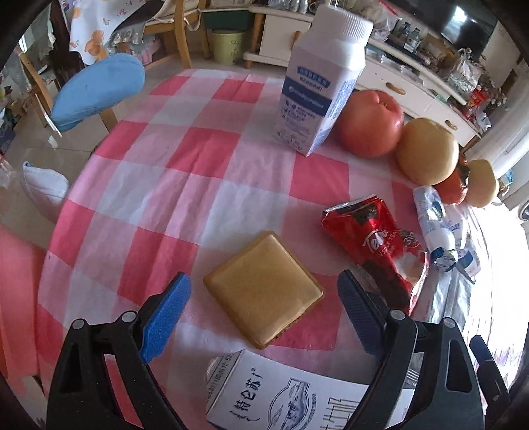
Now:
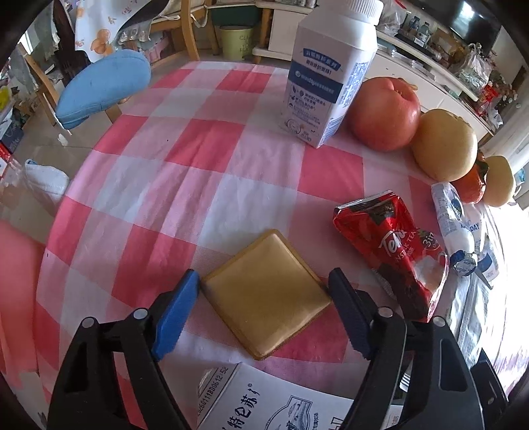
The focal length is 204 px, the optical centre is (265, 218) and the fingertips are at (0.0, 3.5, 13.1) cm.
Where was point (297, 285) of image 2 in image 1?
[292, 281]
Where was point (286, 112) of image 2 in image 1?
[279, 123]
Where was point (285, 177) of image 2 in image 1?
[278, 183]
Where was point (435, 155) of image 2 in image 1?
[418, 161]
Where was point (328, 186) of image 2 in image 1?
[316, 191]
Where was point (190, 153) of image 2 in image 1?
[190, 160]
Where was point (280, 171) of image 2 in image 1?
[274, 178]
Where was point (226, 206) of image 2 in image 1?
[225, 210]
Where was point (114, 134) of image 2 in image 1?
[114, 140]
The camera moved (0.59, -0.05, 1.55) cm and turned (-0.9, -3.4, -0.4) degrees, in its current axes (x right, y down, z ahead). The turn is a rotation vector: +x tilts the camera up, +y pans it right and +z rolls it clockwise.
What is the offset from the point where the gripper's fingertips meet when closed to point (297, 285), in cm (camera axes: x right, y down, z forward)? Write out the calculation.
Same point in image 1: (292, 281)
Lens distortion: small
With the camera's turn undone = (292, 281) rotated by (0.9, 3.4, 0.4) degrees = (304, 278)
Disparity in x = 304 - 297 = 7 px, too small to triangulate
Depth: about 11.1 cm
Right of the camera: about 1.8 cm
Down from the camera: about 3.8 cm
From the fingertips = (right, down, depth) - fingertips = (1.8, 3.8, 11.1) - (0.0, 3.5, 13.1) = (1.8, 0.3, -2.0) cm
If I closed now, would that point be between the fingertips? yes
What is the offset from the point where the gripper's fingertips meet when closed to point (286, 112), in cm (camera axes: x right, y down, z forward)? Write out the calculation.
Same point in image 1: (279, 123)
Lens distortion: too large to triangulate
Depth: about 15.3 cm
Right of the camera: about 1.7 cm
Down from the camera: about -8.8 cm
From the fingertips = (right, down, depth) - fingertips = (1.7, -8.8, 15.3) - (0.0, 3.5, 13.1) = (1.7, -12.3, 2.2) cm
If I closed now, would that point be between the fingertips? no
